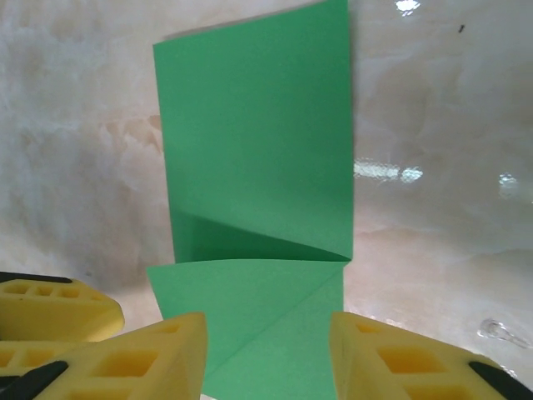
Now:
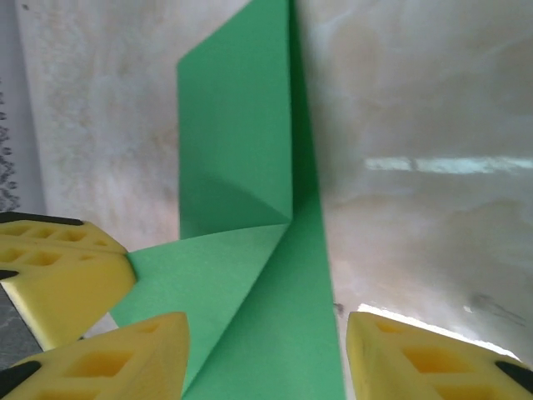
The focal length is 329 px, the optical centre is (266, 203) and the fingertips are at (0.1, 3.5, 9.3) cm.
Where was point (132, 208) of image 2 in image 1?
[56, 201]
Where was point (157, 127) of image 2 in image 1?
[117, 112]
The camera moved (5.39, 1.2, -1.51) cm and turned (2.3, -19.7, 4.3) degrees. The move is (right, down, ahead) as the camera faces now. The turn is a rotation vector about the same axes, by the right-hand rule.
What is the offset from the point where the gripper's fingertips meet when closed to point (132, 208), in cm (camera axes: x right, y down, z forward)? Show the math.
Same point in image 1: (56, 201)
Lens distortion: small
Corrected for the turn = (56, 201) rotated by (-2.3, 19.7, -4.3) degrees = (192, 223)
Disparity in x = 192 - 132 = 60 px
Pixels from centre = 192 - 266 = -74 px
Depth = (focal length · move right - pixels from centre · move ahead) / disparity = (329 · 5.39 - (-74) · (-1.51)) / 60 = (1773.31 - 111.74) / 60 = 1661.57 / 60 = 27.7 cm
Right of the camera = (x - centre x) · depth / focal length = (132 - 266) · 27.7 / 329 = -11.3 cm
Down from the camera = (y - centre y) · depth / focal length = (208 - 203) · 27.7 / 329 = 0.4 cm
Offset = (right, down, depth) - fingertips = (-11.3, 0.4, 27.7) - (0.1, 3.5, 9.3) = (-11.4, -3.1, 18.4) cm
Between the fingers? no
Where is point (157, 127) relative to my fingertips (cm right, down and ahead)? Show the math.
Same point in image 1: (117, 112)
Lens distortion: small
Corrected for the turn = (117, 112) rotated by (-2.3, 19.7, -4.3) degrees = (235, 140)
Disparity in x = 235 - 157 = 78 px
Pixels from centre = 235 - 266 = -31 px
Depth = (focal length · move right - pixels from centre · move ahead) / disparity = (329 · 5.39 - (-31) · (-1.51)) / 78 = (1773.31 - 46.81) / 78 = 1726.5 / 78 = 22.1 cm
Right of the camera = (x - centre x) · depth / focal length = (157 - 266) · 22.1 / 329 = -7.3 cm
Down from the camera = (y - centre y) · depth / focal length = (127 - 203) · 22.1 / 329 = -5.1 cm
Offset = (right, down, depth) - fingertips = (-7.3, -5.1, 22.1) - (0.1, 3.5, 9.3) = (-7.4, -8.6, 12.8) cm
Between the fingers? no
